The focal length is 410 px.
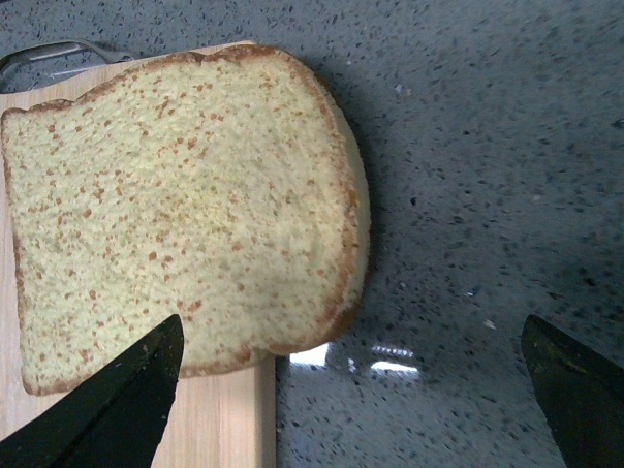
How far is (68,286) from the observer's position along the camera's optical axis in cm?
15.5

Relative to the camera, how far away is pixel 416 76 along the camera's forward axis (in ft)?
0.472

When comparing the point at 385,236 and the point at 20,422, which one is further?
the point at 20,422

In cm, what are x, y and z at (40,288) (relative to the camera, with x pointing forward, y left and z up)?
(16.0, 10.6, -2.2)

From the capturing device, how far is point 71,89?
175 mm

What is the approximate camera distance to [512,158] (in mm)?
133

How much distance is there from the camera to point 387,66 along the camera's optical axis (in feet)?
0.484

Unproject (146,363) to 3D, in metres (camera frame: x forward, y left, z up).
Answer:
(0.081, 0.033, -0.026)

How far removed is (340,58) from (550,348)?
118mm

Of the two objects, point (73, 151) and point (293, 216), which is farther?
point (73, 151)

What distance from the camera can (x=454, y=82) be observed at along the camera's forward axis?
0.459 feet

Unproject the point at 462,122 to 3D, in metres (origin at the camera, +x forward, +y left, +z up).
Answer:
(0.138, -0.051, 0.038)

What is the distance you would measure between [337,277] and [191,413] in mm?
81

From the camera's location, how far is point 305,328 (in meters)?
0.121

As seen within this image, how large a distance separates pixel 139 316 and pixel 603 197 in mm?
155

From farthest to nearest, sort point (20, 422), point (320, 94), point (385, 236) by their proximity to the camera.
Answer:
point (20, 422)
point (385, 236)
point (320, 94)

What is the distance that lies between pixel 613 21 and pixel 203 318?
0.158 metres

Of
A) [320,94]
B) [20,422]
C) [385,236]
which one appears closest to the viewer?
[320,94]

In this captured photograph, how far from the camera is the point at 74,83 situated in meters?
0.176

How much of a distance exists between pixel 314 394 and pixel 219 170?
0.087m

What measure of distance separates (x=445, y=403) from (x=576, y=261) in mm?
62

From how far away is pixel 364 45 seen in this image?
5.93 inches
